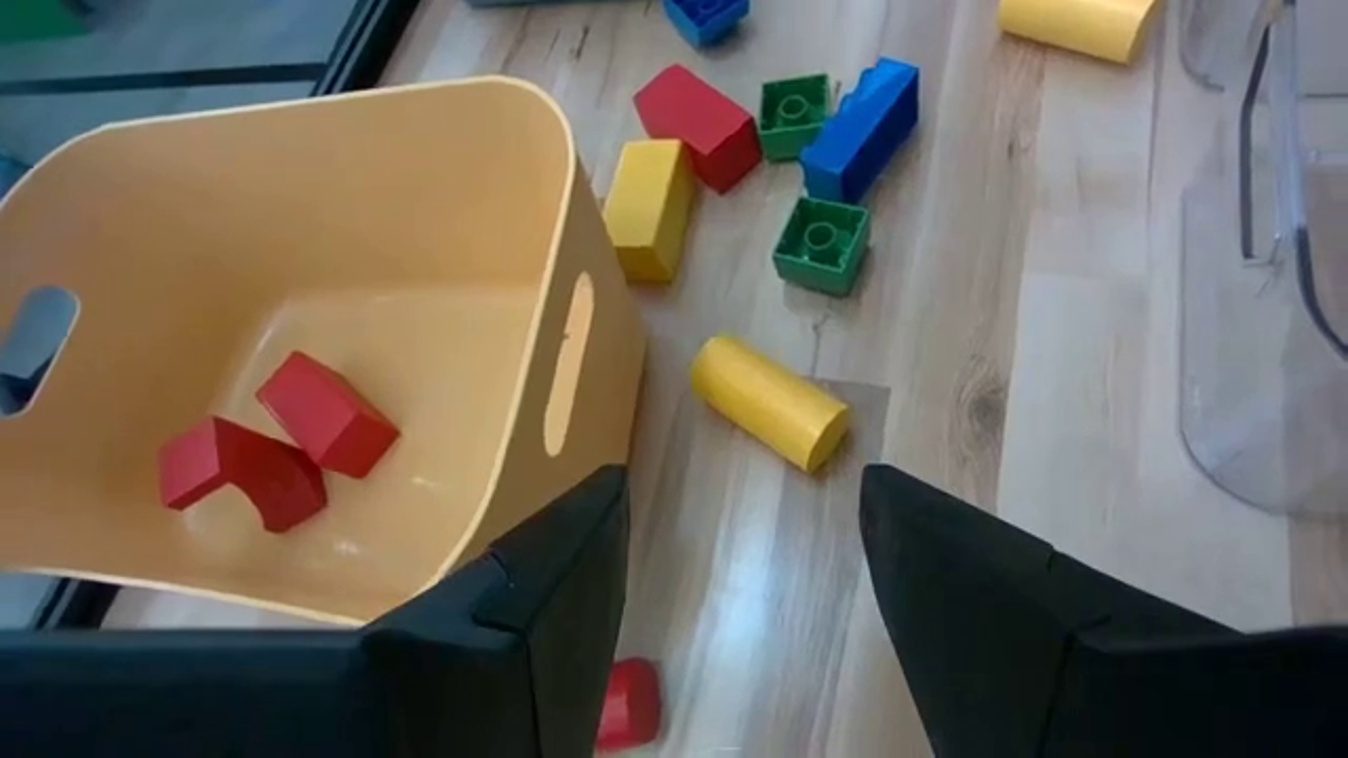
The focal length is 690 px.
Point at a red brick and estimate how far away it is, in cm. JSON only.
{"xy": [700, 127], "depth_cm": 32.4}
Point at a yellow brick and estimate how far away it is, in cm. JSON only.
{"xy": [647, 207], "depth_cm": 31.4}
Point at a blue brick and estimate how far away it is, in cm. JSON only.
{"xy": [862, 127], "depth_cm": 29.4}
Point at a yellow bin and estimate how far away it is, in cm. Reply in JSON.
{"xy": [422, 251], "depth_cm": 33.1}
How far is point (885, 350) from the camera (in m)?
0.288
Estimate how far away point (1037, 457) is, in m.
0.255
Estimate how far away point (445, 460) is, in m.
0.322
